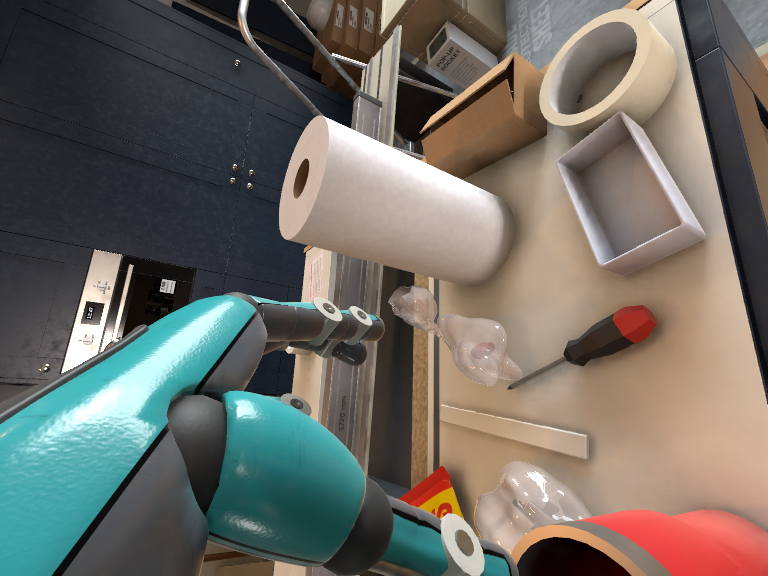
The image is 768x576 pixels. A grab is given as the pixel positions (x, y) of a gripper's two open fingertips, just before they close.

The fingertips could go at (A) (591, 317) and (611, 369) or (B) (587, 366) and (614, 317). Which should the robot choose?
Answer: A

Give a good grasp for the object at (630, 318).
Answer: [[587, 310], [615, 378]]

